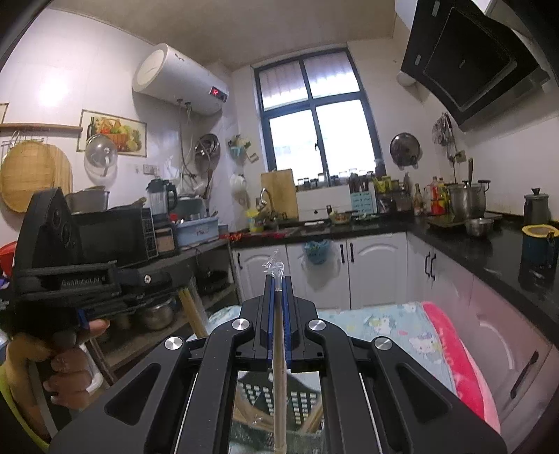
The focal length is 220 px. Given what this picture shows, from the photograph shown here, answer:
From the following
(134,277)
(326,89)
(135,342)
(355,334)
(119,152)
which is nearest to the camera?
(134,277)

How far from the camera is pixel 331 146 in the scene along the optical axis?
1.945 meters

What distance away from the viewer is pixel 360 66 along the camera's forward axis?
162.4cm

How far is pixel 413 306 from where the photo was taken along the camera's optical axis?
57.3 cm

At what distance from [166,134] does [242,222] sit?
1.073m

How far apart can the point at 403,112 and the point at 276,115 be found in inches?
52.37

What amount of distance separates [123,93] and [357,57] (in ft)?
7.305

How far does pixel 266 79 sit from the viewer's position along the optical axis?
2096mm

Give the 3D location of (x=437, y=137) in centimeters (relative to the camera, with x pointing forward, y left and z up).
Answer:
(130.7, -135.2, 77.2)

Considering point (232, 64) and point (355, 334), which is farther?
point (232, 64)

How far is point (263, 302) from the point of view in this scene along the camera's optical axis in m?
0.096

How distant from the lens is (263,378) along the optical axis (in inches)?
10.39

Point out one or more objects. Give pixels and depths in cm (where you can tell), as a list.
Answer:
- wrapped chopstick (280, 384)
- microwave (115, 238): 74.8 cm

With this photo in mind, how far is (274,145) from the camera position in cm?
215.7

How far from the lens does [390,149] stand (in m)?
1.616

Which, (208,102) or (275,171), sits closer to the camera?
(208,102)

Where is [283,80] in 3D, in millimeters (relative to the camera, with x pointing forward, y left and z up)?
(2034, -66, 1703)

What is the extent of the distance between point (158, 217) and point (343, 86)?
6.928ft
